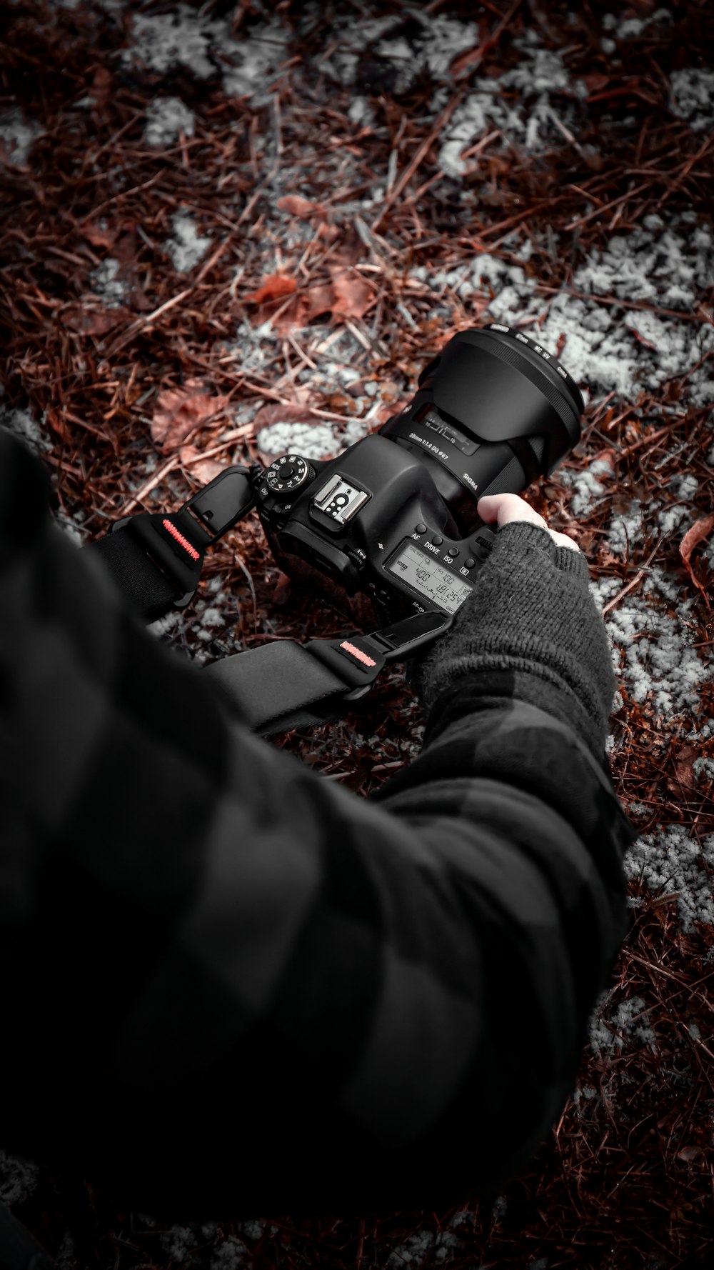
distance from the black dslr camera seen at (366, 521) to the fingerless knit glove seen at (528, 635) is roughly 128 mm
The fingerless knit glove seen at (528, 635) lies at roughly 429 mm from the camera.
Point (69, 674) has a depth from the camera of 252 mm.
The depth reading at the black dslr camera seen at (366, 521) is 512 mm.
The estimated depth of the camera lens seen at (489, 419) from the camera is 534 mm.
